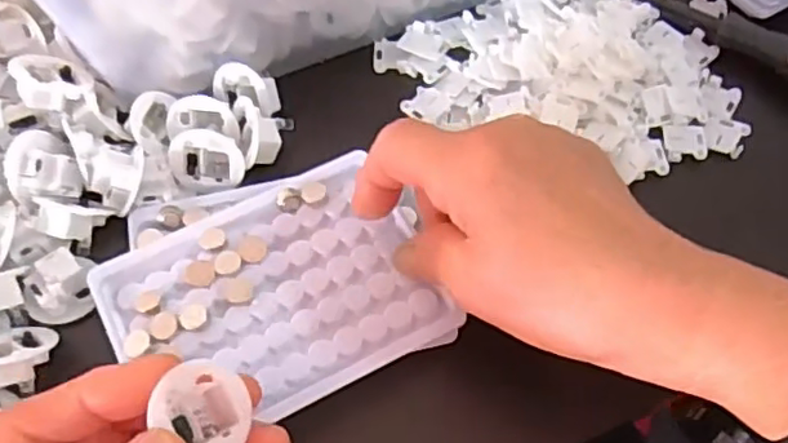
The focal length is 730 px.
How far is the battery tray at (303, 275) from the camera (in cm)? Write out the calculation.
Opposite edges: (113, 353), (415, 218)
Real size ≈ 13.7 cm
Size in pixels = √((415 - 113)² + (353 - 218)²) = 331 px
Depth = focal length · real size / size in pixels = 730 · 13.7 / 331 = 30.2 cm
